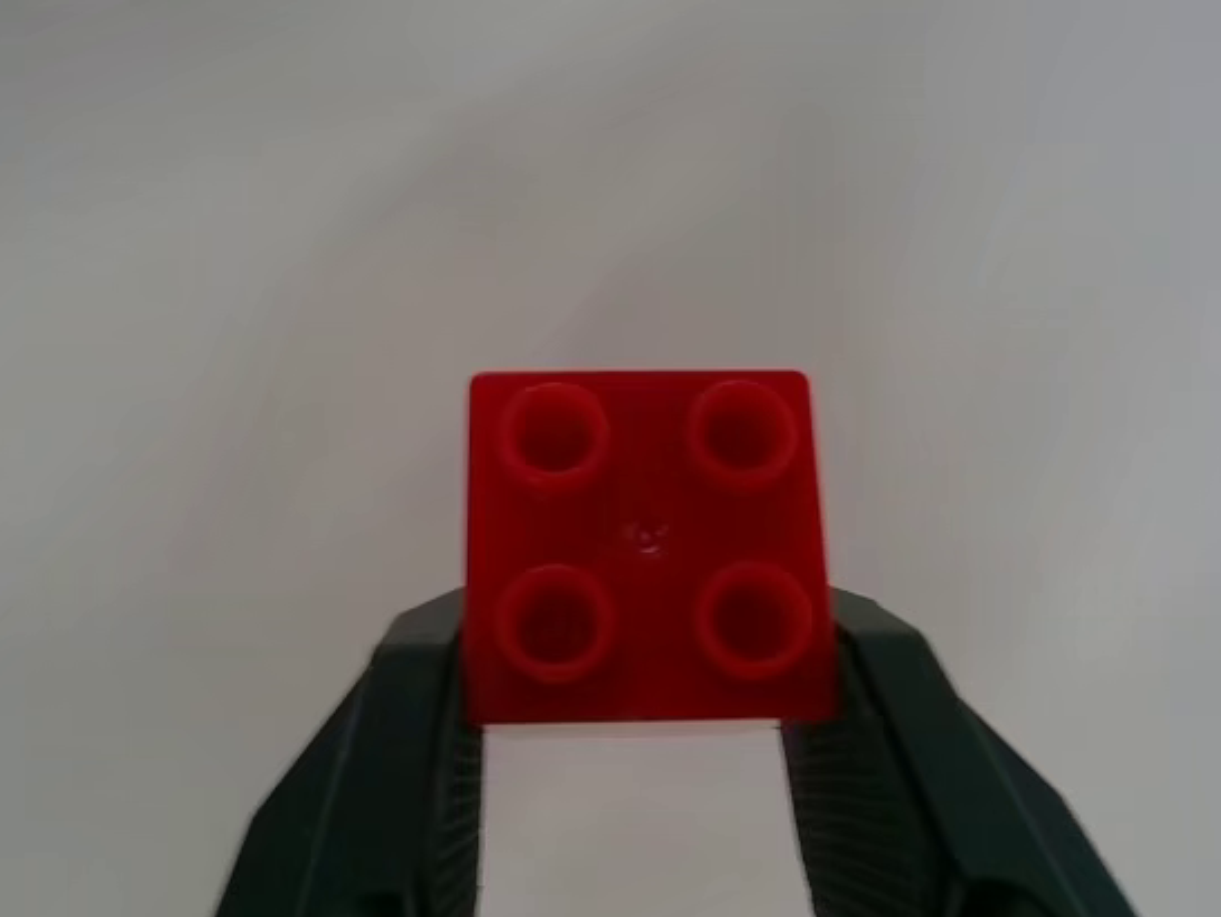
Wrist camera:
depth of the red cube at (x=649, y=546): 7.7 cm.
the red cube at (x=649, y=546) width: 3.1 cm.
